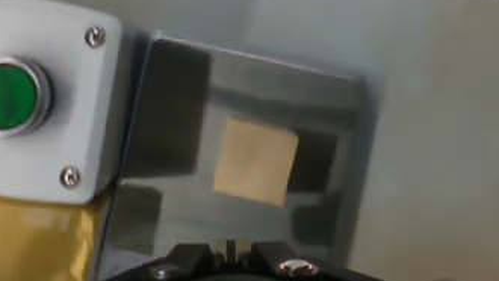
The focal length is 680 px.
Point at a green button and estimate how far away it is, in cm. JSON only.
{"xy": [2, 98], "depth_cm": 23.9}
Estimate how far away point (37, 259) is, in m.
0.268
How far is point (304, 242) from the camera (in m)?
0.315
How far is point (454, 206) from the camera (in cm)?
32.9
